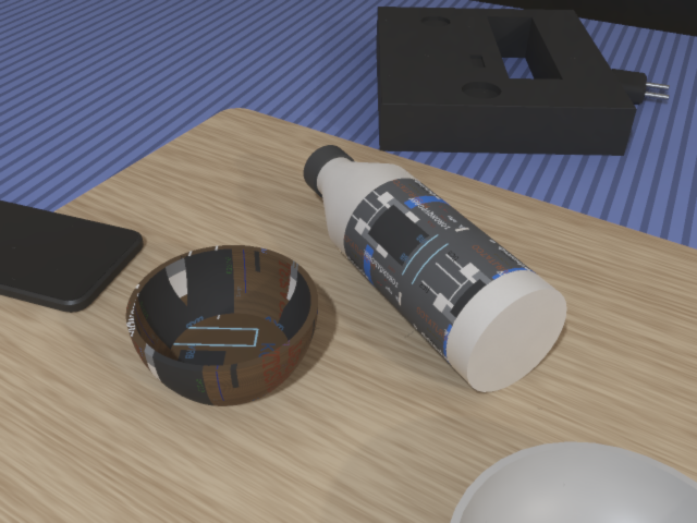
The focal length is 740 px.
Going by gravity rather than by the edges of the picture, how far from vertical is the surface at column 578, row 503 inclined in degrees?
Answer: 49
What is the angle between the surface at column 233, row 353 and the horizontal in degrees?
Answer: 0
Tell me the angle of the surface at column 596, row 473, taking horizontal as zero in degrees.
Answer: 63
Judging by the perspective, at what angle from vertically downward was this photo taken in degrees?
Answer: 52
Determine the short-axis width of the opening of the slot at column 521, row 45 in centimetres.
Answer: 3.9
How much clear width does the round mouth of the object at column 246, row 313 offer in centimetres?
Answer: 8.1
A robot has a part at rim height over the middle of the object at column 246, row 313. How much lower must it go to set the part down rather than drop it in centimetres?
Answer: 3.4
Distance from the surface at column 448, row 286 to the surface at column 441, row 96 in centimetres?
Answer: 22.1
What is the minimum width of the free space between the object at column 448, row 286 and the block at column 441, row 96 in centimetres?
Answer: 6.8
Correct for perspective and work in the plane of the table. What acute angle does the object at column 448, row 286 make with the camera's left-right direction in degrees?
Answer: 59
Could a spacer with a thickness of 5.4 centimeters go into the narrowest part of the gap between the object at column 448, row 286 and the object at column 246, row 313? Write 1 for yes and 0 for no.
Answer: 0
